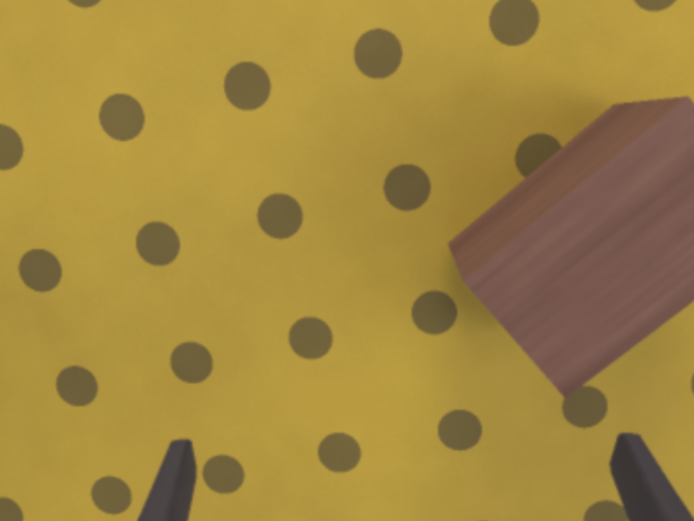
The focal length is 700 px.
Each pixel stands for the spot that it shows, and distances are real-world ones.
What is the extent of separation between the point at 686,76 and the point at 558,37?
34 mm

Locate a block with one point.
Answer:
(615, 237)

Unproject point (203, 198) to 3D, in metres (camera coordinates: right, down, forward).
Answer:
(-0.040, -0.017, 0.193)

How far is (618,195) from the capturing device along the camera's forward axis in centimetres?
13.8

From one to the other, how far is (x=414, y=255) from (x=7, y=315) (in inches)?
4.69

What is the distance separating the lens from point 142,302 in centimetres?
20.0

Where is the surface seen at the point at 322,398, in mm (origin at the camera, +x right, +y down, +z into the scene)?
(-7, 40, 202)

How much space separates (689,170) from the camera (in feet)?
0.45

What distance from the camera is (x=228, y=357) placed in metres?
0.20

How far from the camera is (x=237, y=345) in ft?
0.66

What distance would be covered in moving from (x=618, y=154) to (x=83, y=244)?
14.3cm

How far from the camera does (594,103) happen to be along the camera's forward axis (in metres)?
0.18

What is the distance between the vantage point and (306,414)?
203 millimetres

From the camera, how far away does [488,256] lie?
0.476 ft
